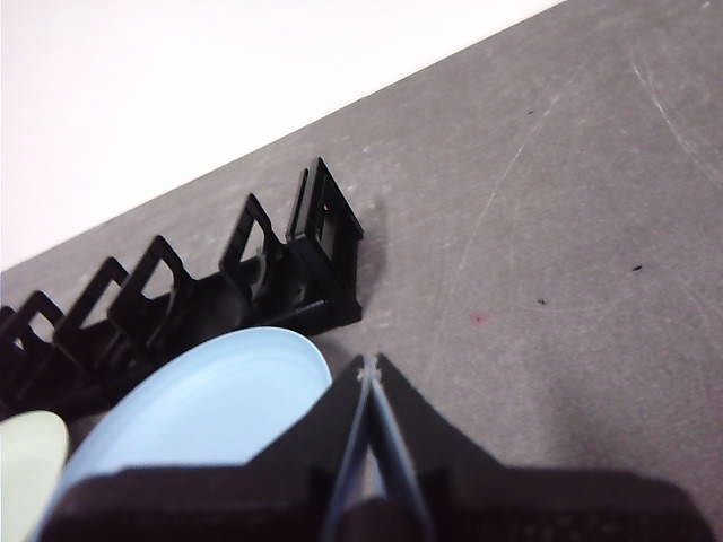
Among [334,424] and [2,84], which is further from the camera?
[2,84]

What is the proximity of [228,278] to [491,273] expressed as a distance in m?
0.177

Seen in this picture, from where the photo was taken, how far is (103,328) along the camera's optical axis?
495 millimetres

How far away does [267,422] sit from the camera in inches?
12.51

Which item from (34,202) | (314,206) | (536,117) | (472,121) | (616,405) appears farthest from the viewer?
(34,202)

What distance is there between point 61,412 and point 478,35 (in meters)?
0.672

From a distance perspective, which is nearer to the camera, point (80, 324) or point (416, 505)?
point (416, 505)

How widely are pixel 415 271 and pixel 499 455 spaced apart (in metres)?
0.163

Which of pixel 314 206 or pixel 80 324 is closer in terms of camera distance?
pixel 314 206

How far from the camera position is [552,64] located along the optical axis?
0.537 meters

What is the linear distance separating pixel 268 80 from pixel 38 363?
480 millimetres

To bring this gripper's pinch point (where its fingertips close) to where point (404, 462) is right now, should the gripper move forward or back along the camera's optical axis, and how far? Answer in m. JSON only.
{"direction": "back", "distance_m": 0.053}

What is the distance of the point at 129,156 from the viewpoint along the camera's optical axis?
808 mm

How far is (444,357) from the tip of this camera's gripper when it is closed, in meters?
0.169

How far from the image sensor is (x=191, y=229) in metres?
0.654

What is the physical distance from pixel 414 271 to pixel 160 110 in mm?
578

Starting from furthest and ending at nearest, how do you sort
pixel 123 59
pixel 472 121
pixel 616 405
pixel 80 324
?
1. pixel 123 59
2. pixel 472 121
3. pixel 80 324
4. pixel 616 405

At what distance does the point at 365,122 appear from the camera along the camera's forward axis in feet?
2.183

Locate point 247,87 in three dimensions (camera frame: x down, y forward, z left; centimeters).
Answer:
(-26.8, 75.2, 18.0)

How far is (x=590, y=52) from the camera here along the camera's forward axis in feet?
1.706

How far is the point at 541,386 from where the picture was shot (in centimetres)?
25.2

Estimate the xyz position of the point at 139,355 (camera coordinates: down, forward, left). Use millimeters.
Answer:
(65, 389, 175)

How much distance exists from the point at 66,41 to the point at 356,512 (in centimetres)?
83.7

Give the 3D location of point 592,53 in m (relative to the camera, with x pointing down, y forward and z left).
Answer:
(-0.218, 0.515, -0.223)

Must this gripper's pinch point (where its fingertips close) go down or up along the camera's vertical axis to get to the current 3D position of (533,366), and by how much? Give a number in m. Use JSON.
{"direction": "down", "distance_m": 0.024}

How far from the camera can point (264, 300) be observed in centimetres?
40.0

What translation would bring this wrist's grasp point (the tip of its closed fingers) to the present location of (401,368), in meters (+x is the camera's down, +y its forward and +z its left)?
(0.033, 0.170, -0.019)
